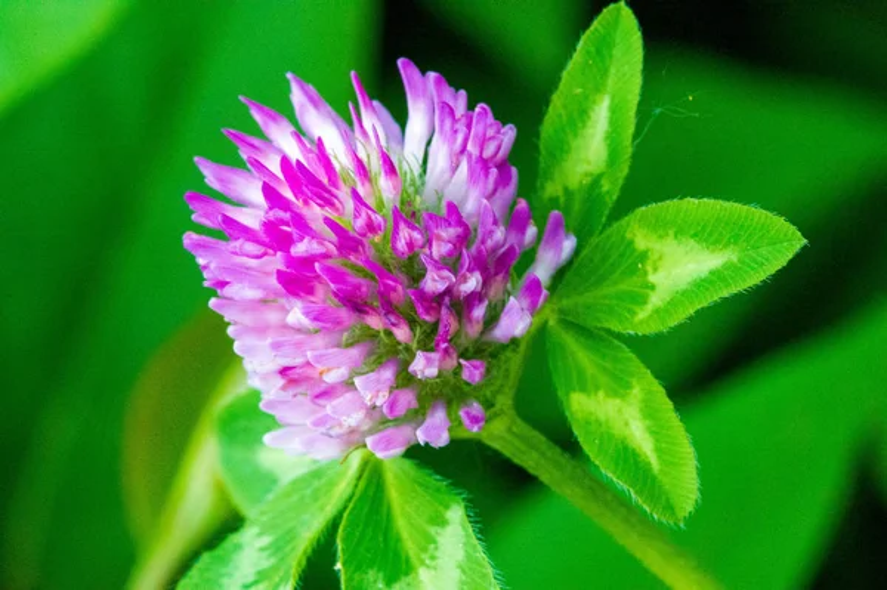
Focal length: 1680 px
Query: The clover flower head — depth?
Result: 11.8 cm
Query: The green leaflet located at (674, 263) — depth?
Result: 12.0 cm
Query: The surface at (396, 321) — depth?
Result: 11.9 cm
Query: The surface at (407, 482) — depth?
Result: 12.6 cm
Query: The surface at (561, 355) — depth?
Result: 12.6 cm
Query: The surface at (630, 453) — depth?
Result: 11.9 cm
